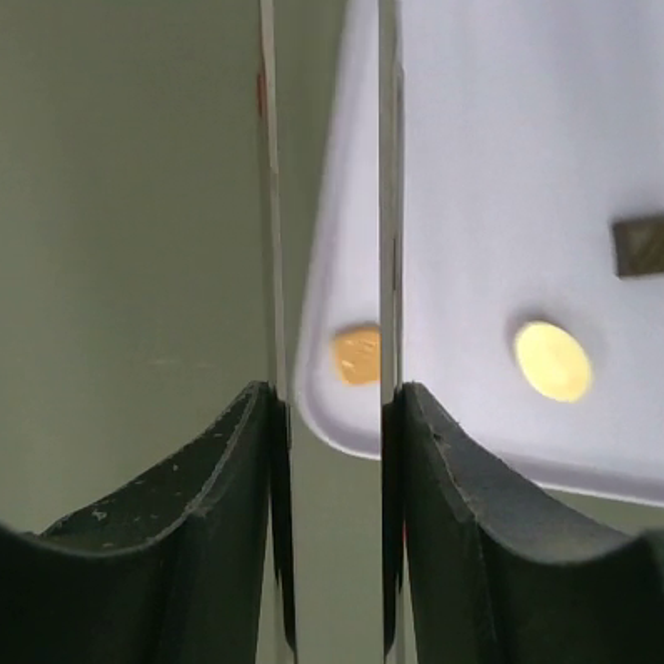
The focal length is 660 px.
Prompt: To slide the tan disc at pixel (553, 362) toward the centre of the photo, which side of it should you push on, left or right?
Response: right

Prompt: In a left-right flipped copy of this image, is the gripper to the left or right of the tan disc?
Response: right

